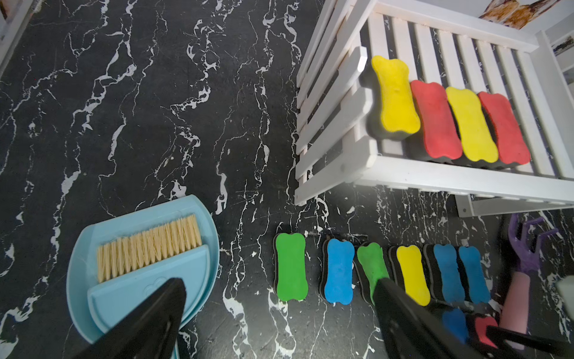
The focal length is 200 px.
Find the brush. Give the pixel, then the depth in inches.

139,249, 9 inches

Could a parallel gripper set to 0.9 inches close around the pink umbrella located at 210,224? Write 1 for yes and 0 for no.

I can't see the pink umbrella here.

